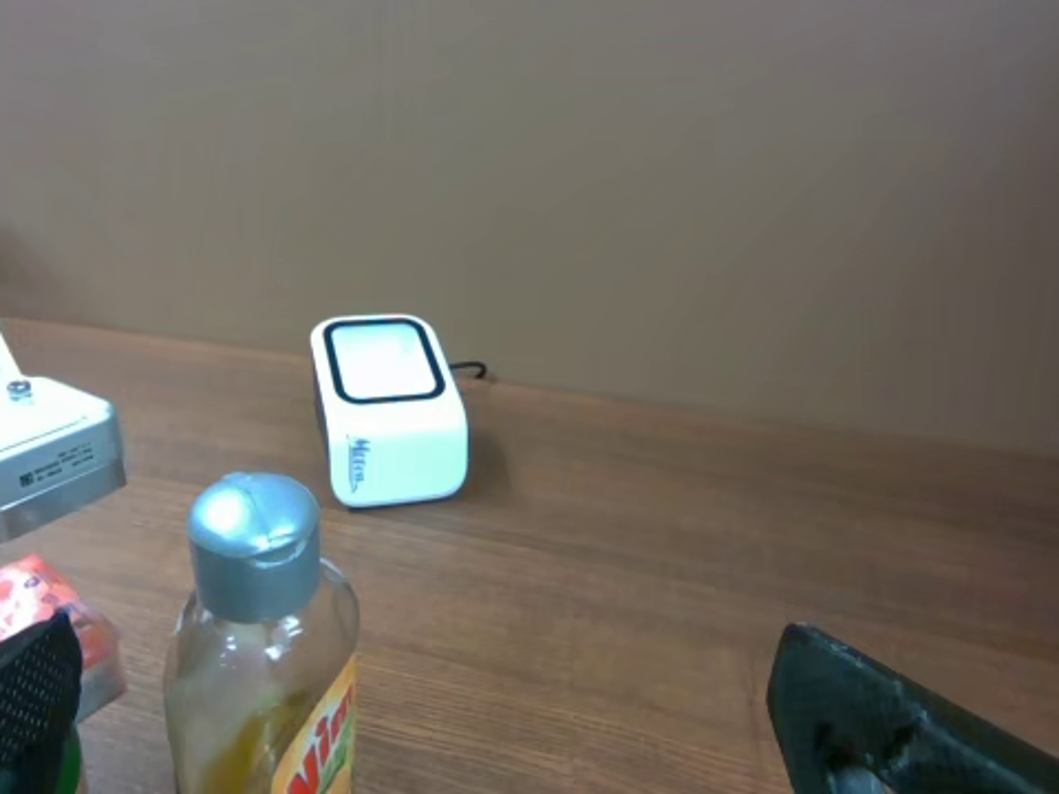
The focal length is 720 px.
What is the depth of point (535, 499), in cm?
47.7
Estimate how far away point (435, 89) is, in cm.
55.4
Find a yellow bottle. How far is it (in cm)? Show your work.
Pixel: (259, 664)
Opposite edges: (175, 632), (358, 632)
Span in the image = 358 - 175 = 183 px
True span ≈ 4.8 cm
Depth = focal length · true span / span in the image = 720 · 4.8 / 183 = 18.9 cm
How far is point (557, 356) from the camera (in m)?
0.625
